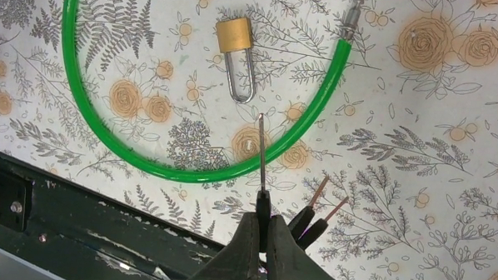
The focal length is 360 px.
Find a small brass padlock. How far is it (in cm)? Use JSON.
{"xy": [233, 30], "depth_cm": 31.5}
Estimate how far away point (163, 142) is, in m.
0.373
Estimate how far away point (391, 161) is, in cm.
31.2
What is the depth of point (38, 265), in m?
0.460
